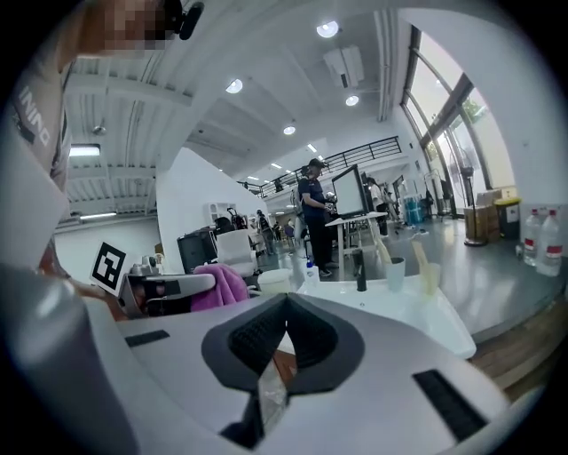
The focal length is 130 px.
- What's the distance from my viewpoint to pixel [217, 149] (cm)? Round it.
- 613cm
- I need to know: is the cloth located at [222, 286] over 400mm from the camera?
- No
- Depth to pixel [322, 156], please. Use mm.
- 6147mm
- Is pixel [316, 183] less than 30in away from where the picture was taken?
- No
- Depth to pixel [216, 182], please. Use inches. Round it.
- 155in
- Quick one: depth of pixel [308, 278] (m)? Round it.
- 0.61m
